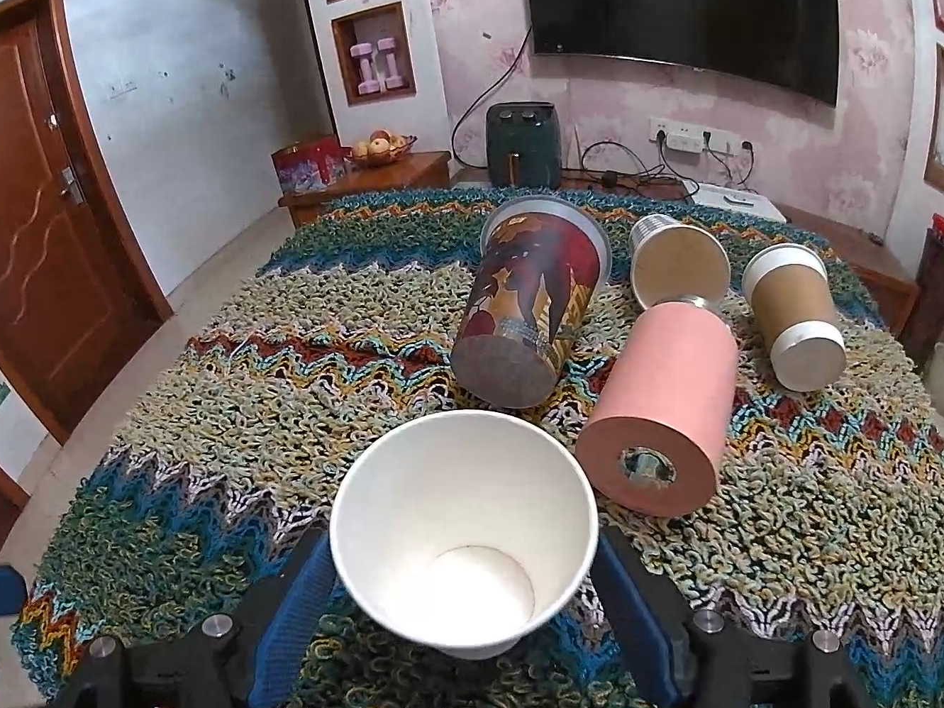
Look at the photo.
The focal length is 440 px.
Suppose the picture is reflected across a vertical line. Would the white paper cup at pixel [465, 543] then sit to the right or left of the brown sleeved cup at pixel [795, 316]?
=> right
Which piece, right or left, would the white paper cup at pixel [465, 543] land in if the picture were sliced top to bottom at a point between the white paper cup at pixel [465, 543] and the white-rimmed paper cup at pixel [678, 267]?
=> left
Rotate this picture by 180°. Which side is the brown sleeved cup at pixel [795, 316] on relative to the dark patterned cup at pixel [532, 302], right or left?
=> left
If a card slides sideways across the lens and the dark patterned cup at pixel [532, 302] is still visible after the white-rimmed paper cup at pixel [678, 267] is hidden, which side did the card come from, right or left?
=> right
